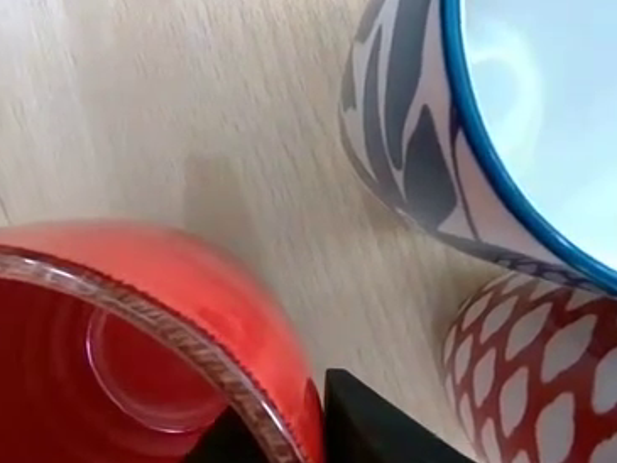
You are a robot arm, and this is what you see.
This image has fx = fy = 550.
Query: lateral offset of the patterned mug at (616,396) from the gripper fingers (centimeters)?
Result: 5.4 right
